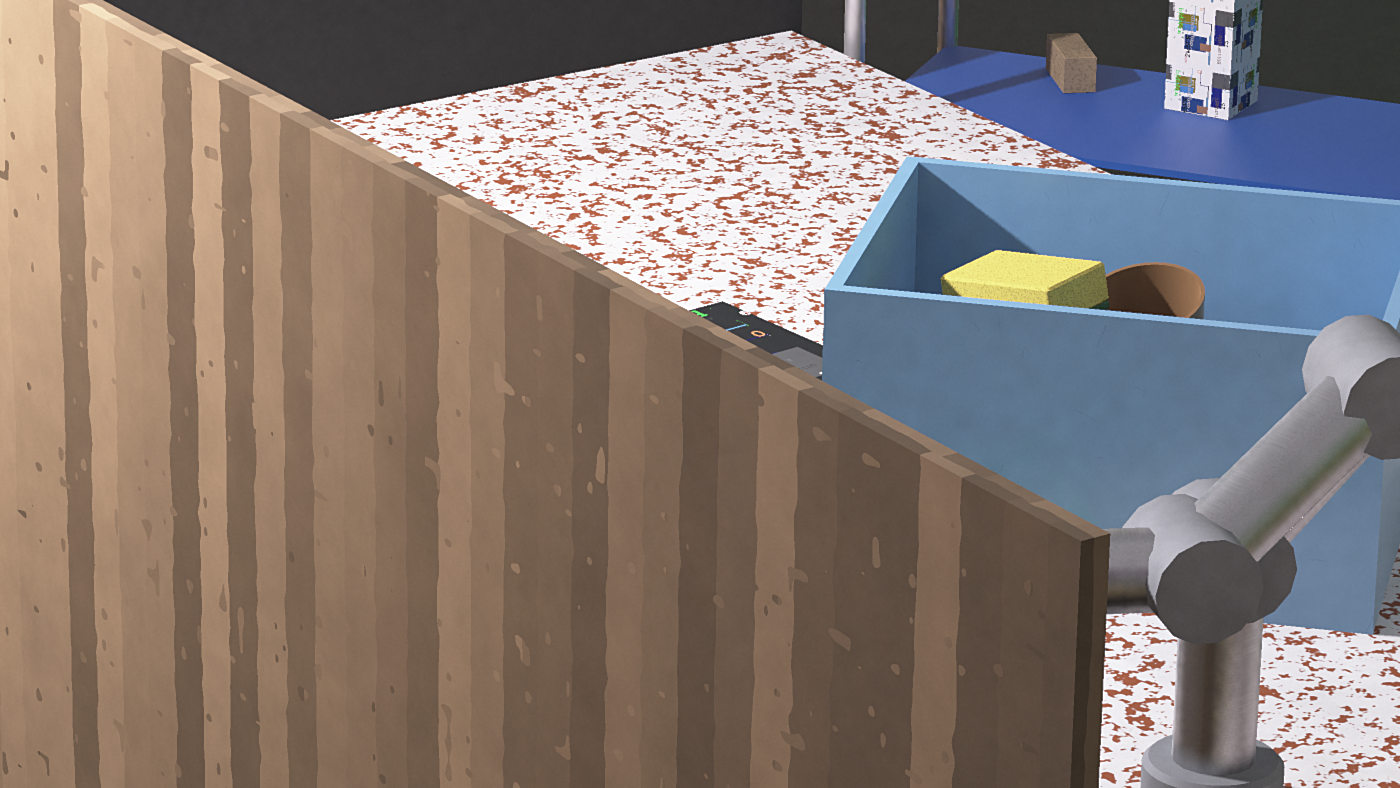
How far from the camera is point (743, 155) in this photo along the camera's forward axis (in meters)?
4.849

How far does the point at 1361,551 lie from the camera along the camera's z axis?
152.71 inches

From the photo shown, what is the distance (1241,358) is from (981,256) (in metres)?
0.376

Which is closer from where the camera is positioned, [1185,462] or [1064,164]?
[1185,462]

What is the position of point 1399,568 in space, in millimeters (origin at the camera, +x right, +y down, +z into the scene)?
(507, 126, 4011)

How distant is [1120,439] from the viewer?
3891mm

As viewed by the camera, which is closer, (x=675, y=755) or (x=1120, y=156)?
(x=675, y=755)

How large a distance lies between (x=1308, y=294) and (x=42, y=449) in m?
0.945

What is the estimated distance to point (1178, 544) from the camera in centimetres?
344.3

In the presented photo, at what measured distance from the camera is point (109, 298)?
386.6 cm

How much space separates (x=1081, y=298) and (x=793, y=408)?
0.857 m

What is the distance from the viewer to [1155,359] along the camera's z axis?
3.863 metres

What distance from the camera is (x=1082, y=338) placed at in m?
3.870

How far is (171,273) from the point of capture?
378.0 cm

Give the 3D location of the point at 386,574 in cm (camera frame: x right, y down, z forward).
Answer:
(-20.4, 11.8, 360.9)

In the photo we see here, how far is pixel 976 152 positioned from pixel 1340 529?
3.466 ft

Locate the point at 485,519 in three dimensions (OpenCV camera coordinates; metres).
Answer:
(-0.135, 0.079, 3.486)

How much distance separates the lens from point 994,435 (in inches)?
154.00

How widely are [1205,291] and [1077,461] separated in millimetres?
294

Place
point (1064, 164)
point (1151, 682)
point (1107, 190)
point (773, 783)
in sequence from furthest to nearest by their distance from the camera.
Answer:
1. point (1064, 164)
2. point (1107, 190)
3. point (1151, 682)
4. point (773, 783)

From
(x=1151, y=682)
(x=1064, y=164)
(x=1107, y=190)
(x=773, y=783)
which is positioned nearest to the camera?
(x=773, y=783)

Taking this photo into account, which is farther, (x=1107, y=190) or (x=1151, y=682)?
(x=1107, y=190)

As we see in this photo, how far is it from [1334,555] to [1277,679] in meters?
0.113
